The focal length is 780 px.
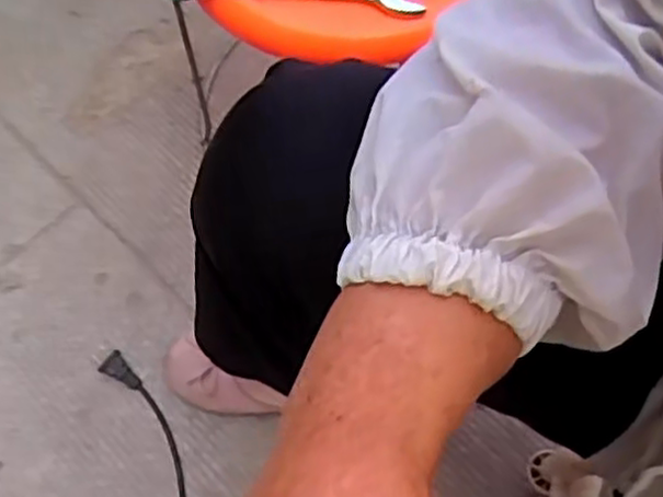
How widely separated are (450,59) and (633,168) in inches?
2.77

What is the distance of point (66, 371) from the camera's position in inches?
30.00

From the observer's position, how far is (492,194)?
23.6cm

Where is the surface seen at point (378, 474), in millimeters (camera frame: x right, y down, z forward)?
(12, 60, 208)

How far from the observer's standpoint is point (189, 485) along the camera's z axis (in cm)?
72.4

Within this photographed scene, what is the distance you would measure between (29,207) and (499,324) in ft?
2.307

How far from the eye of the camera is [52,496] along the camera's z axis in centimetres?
71.5

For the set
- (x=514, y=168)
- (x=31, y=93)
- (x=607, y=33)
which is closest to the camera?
(x=514, y=168)

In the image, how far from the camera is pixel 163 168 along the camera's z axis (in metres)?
0.842

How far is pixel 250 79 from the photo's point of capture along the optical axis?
85.9 cm

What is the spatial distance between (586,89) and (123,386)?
603 millimetres

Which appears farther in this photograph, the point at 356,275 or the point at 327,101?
the point at 327,101

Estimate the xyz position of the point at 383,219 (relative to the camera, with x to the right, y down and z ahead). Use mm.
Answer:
(17, -10, 256)

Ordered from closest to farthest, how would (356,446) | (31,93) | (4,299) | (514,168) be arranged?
(356,446), (514,168), (4,299), (31,93)

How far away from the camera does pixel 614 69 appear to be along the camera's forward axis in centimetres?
25.1

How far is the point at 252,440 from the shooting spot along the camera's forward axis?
0.724 m

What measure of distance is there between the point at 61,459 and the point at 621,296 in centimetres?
62.1

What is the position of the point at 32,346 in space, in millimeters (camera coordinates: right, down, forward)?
(-299, 98, 773)

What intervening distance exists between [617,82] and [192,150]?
652mm

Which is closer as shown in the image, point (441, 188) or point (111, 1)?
point (441, 188)

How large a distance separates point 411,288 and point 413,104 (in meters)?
0.074

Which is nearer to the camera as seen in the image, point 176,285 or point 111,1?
point 176,285

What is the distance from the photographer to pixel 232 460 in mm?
718
